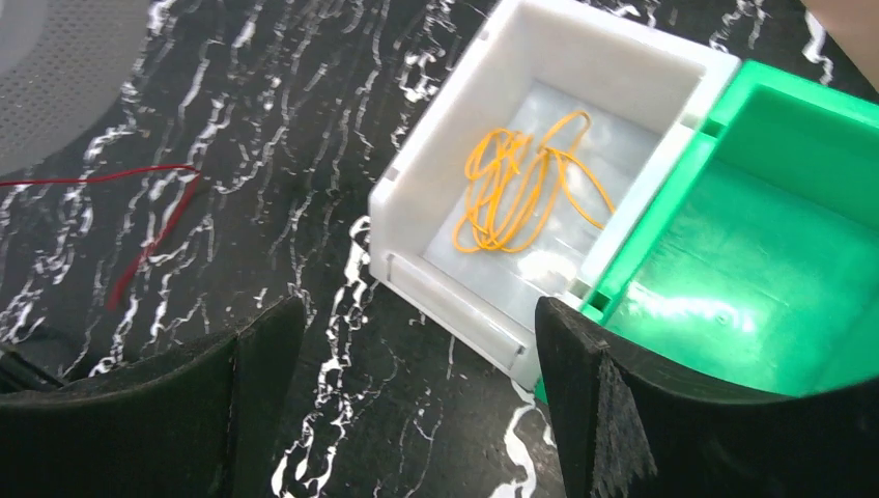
**Question:** left or right of the jaws: the white bin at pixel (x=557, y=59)
A. right
B. left
**Answer:** A

**Question:** What's the remaining forward stroke to the white bin?
A. 7 inches
B. 11 inches
**Answer:** A

